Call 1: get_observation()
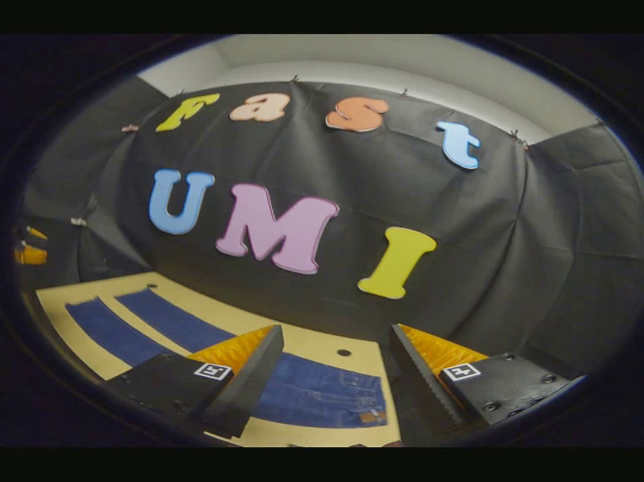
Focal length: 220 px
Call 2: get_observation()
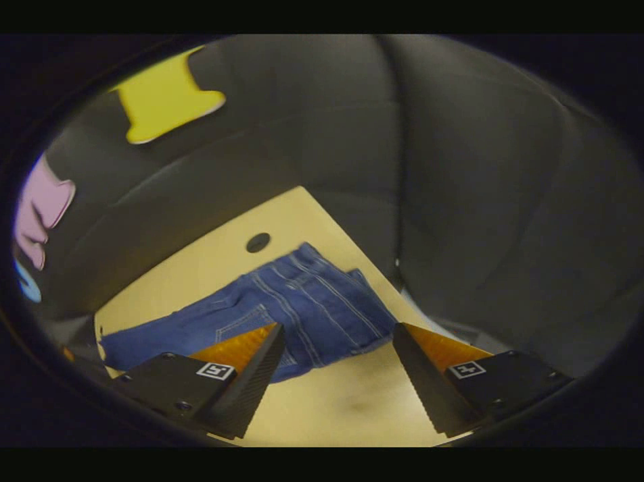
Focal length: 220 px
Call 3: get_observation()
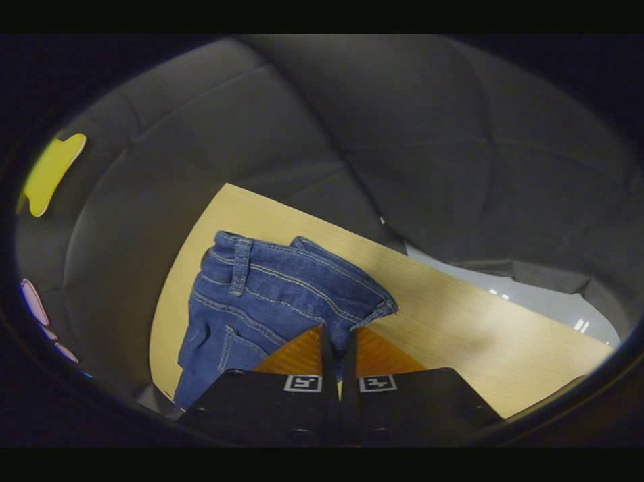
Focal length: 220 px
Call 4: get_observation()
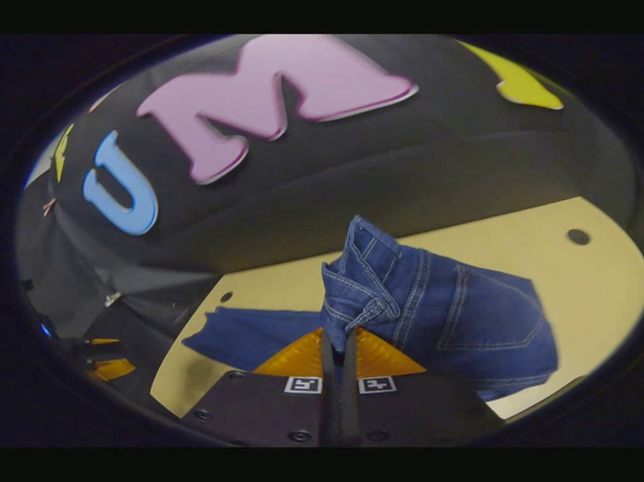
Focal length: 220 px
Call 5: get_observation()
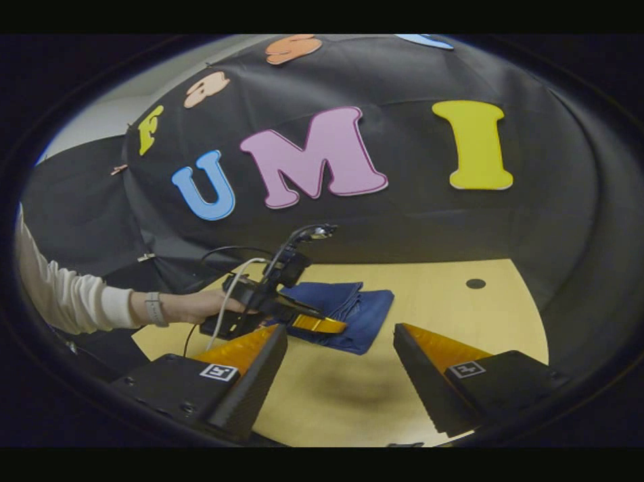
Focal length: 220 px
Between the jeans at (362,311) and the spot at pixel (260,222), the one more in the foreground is the jeans at (362,311).
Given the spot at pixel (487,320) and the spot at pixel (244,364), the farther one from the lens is the spot at pixel (487,320).
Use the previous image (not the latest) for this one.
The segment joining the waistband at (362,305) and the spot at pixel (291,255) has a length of 37.4 centimeters.
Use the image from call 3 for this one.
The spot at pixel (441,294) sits 12.3 centimeters from the camera.
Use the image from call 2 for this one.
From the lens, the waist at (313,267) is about 26.5 centimeters away.
